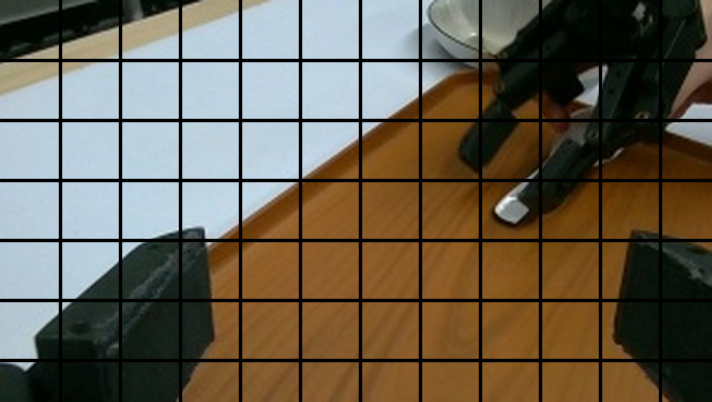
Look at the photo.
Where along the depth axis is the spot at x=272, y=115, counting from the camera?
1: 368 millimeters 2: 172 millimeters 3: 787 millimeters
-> 1
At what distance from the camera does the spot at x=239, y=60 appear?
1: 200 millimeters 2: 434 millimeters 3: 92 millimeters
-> 2
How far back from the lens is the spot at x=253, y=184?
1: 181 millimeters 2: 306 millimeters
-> 2
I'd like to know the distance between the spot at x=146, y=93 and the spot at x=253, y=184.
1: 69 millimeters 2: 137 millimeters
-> 2
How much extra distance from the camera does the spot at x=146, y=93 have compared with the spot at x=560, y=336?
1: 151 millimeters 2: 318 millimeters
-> 1
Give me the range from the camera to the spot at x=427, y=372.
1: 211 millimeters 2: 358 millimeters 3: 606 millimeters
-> 1
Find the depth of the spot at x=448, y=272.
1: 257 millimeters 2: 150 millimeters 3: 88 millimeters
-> 1
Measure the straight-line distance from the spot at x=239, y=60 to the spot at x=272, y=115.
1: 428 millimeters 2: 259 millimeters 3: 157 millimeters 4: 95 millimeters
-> 4
